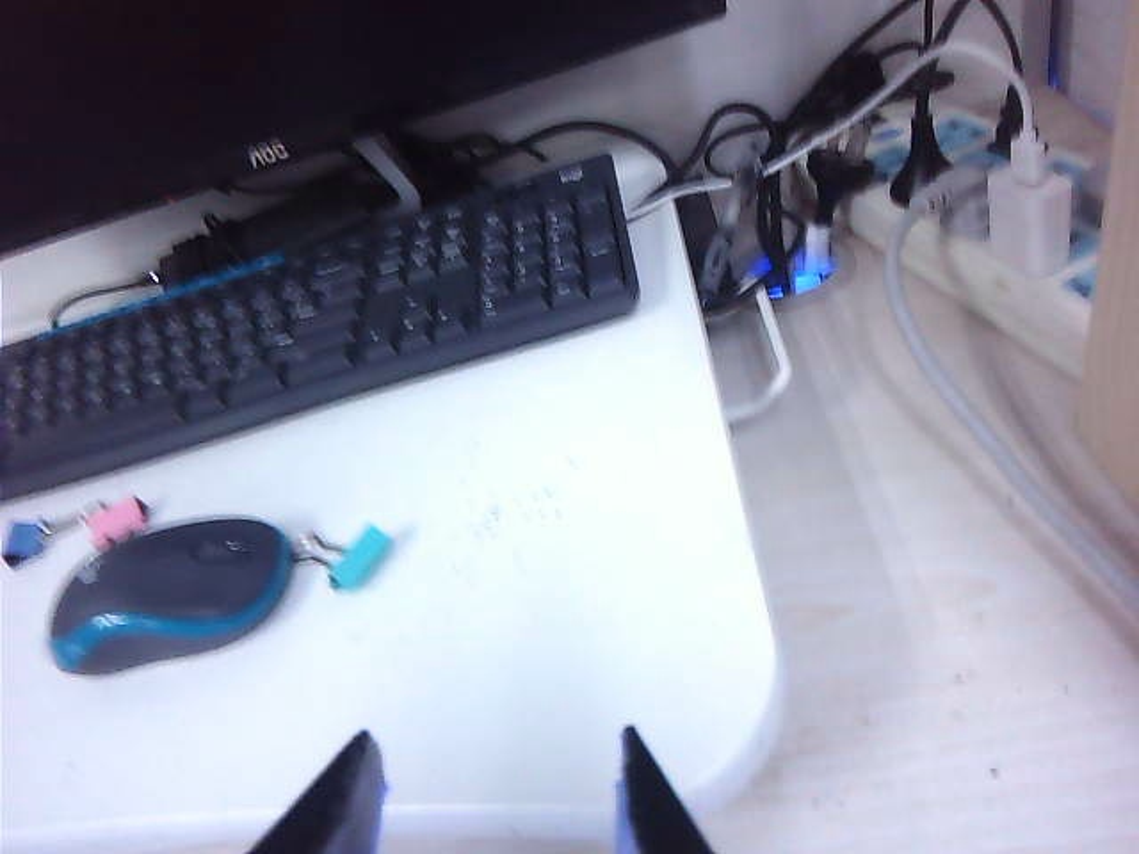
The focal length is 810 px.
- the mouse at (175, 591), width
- About 2.1 inches.
